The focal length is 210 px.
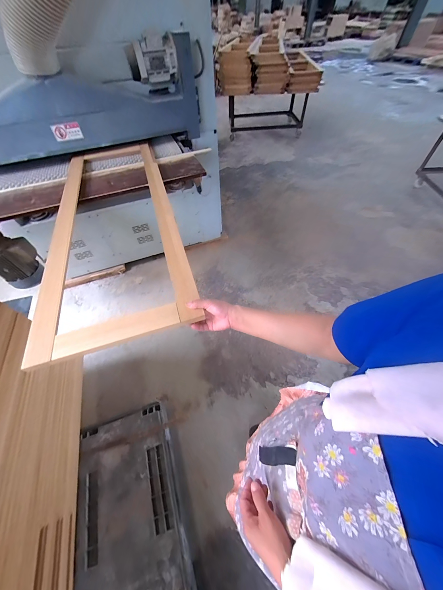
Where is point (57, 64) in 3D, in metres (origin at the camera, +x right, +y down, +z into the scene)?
(-0.678, -0.955, 0.861)

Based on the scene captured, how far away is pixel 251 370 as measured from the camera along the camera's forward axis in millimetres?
1321

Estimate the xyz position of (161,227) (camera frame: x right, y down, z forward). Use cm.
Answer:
(-19.4, -22.0, 67.8)

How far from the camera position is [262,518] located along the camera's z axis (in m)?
0.343

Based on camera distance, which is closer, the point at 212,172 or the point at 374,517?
the point at 374,517

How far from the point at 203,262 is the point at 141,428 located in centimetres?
132.8

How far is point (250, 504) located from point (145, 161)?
1.244 meters

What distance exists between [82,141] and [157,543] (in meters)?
1.773

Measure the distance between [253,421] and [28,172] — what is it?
5.602ft

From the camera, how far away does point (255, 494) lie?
1.228 feet

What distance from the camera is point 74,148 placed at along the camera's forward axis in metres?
1.011

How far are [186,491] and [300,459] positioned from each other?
106.4 cm

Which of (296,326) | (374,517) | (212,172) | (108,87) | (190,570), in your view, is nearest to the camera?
(374,517)

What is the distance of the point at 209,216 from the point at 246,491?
1.767 meters

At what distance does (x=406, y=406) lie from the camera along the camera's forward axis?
166 millimetres

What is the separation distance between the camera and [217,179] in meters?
1.547

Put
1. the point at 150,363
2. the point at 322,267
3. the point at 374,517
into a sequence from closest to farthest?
the point at 374,517
the point at 150,363
the point at 322,267

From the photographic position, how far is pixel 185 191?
1.577 m

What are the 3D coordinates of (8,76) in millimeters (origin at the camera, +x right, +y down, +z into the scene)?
(-870, -892, 848)

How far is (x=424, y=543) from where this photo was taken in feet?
0.484

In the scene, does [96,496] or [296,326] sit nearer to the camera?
[296,326]

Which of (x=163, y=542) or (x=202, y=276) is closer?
(x=163, y=542)

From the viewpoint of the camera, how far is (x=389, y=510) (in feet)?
0.551
